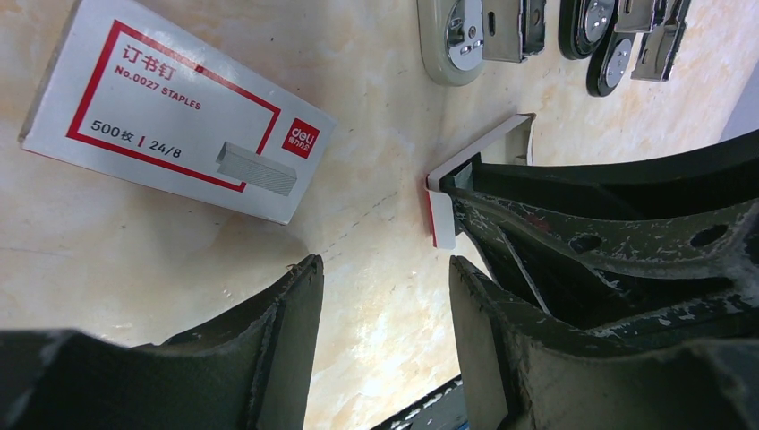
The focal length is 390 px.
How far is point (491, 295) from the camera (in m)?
0.103
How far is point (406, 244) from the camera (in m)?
0.190
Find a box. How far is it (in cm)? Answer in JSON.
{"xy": [154, 112], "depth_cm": 9.0}
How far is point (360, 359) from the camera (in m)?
0.205
